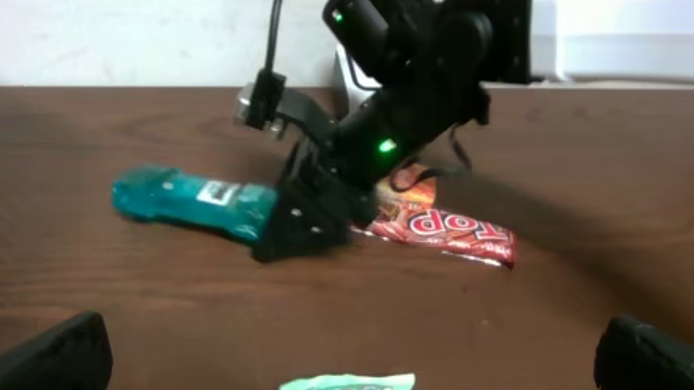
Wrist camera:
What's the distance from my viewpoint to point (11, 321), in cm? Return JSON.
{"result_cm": 35.1}
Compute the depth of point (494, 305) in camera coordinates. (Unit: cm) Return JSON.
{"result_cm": 42.7}
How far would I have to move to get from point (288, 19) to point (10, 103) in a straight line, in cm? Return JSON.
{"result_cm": 32.8}
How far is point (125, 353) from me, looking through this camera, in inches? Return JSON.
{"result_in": 13.6}
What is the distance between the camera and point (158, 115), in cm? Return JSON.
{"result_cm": 57.7}
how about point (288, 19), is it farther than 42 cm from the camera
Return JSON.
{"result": true}
